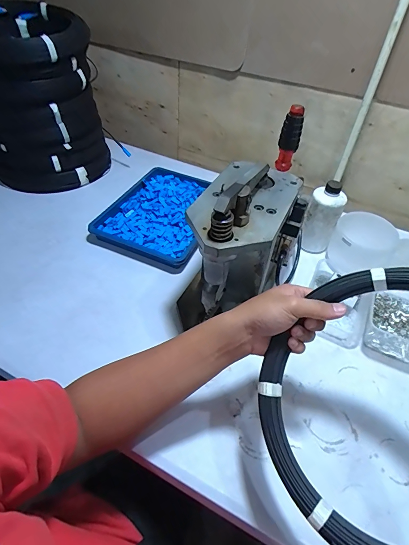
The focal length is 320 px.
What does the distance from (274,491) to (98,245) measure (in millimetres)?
567

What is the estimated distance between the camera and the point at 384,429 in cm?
48.6

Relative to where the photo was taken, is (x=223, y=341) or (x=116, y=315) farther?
(x=116, y=315)

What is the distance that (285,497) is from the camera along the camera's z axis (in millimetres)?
415

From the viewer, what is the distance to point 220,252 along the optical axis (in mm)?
427

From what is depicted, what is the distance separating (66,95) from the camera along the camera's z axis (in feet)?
2.296

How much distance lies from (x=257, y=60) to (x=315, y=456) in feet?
3.057

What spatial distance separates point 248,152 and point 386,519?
929 millimetres

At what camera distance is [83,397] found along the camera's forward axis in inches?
14.85

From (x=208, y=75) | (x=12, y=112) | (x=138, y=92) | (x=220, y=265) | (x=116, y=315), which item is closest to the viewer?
(x=220, y=265)

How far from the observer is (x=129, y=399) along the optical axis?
38.2 cm

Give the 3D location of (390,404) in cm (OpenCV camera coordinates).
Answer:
(29.7, 21.1, 51.6)

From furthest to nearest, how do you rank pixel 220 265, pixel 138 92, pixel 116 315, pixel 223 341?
pixel 138 92, pixel 116 315, pixel 220 265, pixel 223 341

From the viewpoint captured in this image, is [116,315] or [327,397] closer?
[327,397]

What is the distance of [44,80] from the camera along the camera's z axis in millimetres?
650

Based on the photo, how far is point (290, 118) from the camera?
1.709 ft

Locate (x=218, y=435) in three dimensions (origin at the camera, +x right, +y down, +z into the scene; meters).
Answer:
(0.020, 0.233, 0.462)

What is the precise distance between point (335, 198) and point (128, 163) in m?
0.598

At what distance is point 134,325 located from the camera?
0.575 metres

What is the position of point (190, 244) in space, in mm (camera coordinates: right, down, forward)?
(-30, -63, 712)

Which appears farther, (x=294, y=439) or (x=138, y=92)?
(x=138, y=92)

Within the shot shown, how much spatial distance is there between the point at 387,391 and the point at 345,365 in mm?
72

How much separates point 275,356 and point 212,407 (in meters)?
0.165
